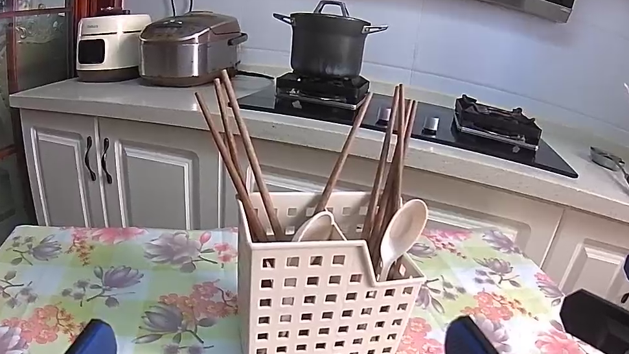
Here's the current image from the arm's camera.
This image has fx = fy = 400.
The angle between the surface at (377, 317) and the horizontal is 88°.
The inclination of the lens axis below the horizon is 21°.
